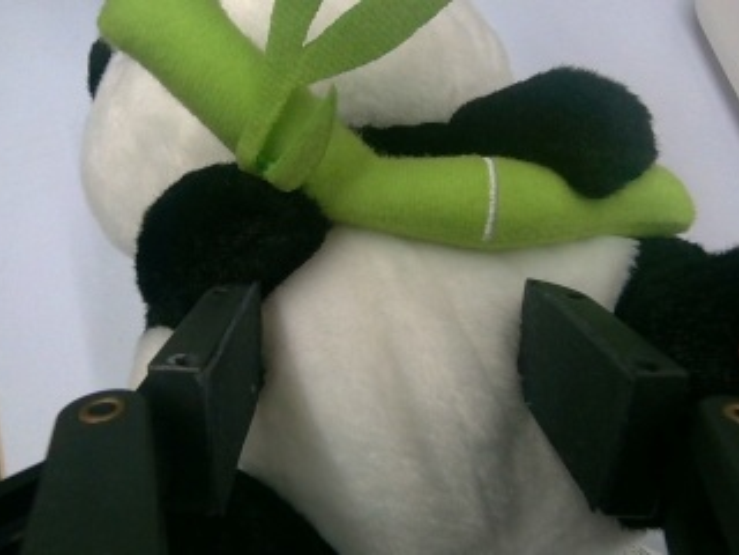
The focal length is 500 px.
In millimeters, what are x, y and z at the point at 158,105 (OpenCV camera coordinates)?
(-51, -41, 117)

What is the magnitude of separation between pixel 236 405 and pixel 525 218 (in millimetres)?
64

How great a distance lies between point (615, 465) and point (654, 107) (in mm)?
230

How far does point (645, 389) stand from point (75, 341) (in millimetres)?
205

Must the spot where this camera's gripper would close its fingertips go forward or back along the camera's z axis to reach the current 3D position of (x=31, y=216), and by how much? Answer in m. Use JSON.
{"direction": "forward", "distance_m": 0.106}

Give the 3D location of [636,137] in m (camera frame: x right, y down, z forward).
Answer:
(0.053, -0.028, 0.102)

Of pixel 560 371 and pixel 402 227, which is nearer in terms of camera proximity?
pixel 560 371

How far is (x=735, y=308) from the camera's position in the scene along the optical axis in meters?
0.077

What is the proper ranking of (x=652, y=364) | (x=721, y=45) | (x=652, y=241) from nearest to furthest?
(x=652, y=364)
(x=652, y=241)
(x=721, y=45)

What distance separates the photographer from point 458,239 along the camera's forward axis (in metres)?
0.100

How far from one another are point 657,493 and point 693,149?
21.8 centimetres

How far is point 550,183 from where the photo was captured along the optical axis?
100 mm

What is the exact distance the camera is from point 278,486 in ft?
0.272

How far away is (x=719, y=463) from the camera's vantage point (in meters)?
0.055

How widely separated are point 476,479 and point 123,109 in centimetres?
11.6

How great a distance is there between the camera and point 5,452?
18.2cm

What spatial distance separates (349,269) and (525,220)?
3.5 centimetres

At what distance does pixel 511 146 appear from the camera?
0.356ft

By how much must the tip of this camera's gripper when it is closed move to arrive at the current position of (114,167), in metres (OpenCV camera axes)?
(-0.068, -0.035, 0.012)

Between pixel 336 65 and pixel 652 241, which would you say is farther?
pixel 652 241

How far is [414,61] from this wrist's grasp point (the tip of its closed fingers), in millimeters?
62

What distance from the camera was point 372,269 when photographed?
0.321ft

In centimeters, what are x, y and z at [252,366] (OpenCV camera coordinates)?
(-1.9, 1.5, 8.1)

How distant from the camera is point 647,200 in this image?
10.4 cm

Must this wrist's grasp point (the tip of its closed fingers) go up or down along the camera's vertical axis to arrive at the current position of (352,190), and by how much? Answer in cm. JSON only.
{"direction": "up", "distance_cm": 2.3}

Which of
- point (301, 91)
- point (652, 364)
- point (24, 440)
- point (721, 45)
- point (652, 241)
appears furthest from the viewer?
point (721, 45)

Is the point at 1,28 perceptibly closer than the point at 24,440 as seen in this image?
No
